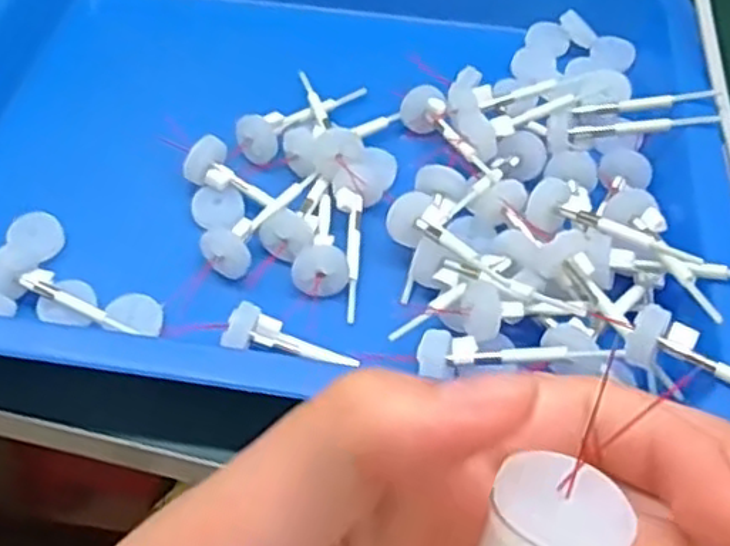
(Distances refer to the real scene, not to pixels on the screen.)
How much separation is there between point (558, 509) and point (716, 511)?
24 mm

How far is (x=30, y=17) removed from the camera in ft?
1.280

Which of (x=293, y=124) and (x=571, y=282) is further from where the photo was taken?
(x=293, y=124)

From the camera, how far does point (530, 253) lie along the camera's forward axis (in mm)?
303

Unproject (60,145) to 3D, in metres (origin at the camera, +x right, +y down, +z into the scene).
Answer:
(-0.146, -0.061, 0.391)

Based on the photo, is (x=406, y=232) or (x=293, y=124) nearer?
(x=406, y=232)

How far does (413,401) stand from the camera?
0.121 metres

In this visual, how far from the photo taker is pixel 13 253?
0.999 ft

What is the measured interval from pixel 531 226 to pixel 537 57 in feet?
0.389

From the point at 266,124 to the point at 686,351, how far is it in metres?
0.187

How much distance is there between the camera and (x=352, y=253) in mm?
321

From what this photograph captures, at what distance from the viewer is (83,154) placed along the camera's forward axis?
40.0 cm

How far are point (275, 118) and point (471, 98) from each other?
0.277 ft

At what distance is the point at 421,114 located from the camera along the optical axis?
1.182ft

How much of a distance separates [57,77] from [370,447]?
1.111ft

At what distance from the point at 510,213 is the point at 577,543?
0.207 metres

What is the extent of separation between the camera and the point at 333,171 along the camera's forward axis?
1.087ft

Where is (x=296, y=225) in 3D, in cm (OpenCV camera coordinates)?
(-2.6, -1.9, 31.8)

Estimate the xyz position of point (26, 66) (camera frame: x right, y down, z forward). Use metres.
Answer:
(-0.160, -0.098, 0.383)

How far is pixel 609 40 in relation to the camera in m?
0.405
